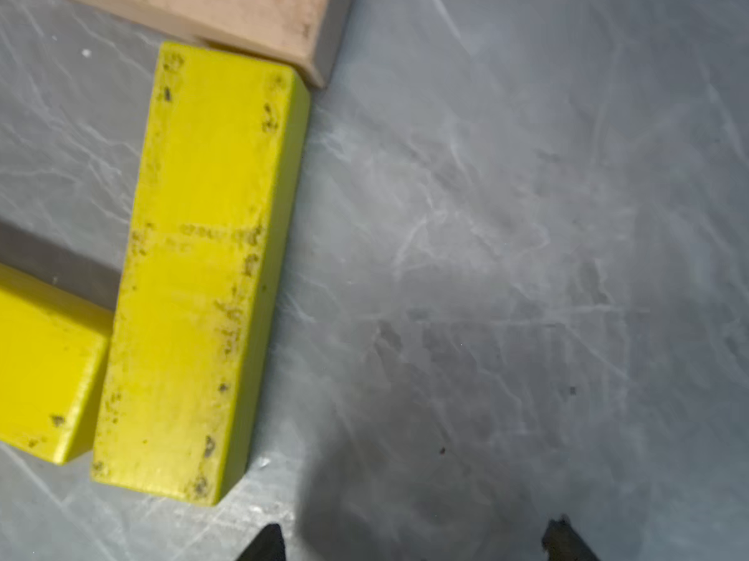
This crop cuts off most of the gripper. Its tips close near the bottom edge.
Q1. Range to the yellow block near 228,111 in inches?
A1. roughly 3.4 inches

Q2. left or right of the jaws: the yellow block near 228,111
A2. left

Q3. How big a vertical shift, in the gripper's own frame, aims the gripper at the yellow block near 228,111 in inches?
A3. up: 3.3 inches

